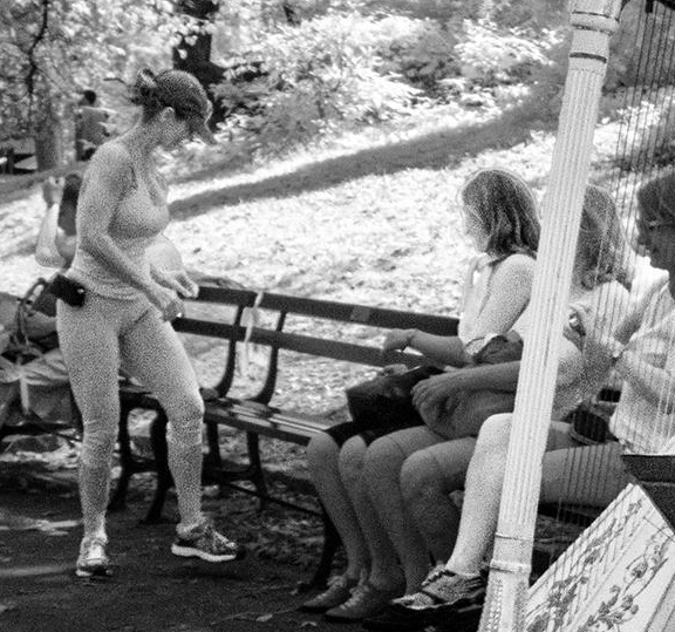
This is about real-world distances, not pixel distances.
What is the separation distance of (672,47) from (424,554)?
2.41 m

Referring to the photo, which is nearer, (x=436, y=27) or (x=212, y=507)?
(x=212, y=507)

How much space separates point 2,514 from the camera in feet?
27.7

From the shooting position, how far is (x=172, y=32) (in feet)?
62.2

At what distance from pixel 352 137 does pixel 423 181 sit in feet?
9.47

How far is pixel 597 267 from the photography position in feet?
18.1

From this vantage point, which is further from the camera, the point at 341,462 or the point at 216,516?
the point at 216,516

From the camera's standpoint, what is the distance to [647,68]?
415 cm

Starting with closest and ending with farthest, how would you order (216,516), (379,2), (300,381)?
1. (216,516)
2. (300,381)
3. (379,2)

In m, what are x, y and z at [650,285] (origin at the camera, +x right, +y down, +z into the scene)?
(0.98, -0.10, 5.47)

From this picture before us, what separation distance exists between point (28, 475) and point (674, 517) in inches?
235

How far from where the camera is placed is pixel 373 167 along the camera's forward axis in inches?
615

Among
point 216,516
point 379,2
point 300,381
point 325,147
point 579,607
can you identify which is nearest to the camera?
point 579,607

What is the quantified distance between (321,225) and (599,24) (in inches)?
413

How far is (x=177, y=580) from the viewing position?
23.0 ft

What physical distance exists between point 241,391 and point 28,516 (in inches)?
68.0

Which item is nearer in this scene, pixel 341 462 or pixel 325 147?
pixel 341 462

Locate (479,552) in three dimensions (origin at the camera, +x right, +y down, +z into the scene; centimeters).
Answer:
(45, 74, 549)

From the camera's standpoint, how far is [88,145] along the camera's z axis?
20460mm

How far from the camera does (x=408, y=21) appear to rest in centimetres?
1952

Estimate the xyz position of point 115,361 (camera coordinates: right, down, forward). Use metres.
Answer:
(-0.88, 0.18, 6.99)

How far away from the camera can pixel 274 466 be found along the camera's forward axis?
29.9ft

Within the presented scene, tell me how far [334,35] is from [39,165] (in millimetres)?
7168
